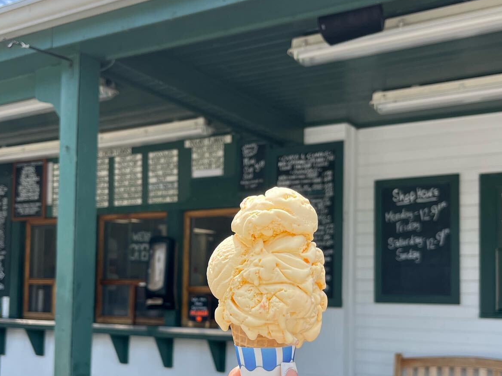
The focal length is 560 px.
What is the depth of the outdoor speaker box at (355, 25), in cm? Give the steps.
Edges: (319, 32), (384, 18)
Actual span ≈ 36.6 cm
Span in pixels = √((384 − 319)² + (32 − 18)²) = 66 px
Distance from the camera = focal length × actual span ÷ span in pixels = 560 × 36.6 ÷ 66 = 310.5 cm
